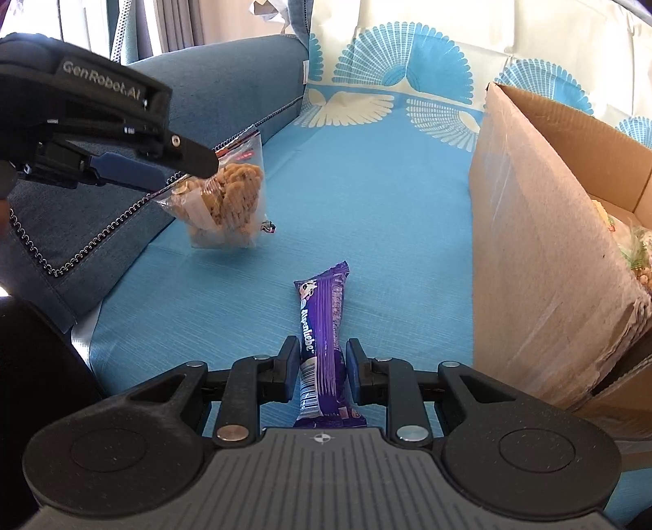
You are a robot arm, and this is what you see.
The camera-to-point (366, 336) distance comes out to 0.20 m.
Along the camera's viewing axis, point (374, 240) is 0.26 m out.
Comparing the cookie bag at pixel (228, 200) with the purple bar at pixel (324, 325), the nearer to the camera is the purple bar.
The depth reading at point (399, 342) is 0.19 m.
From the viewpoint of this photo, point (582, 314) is 0.07 m away.
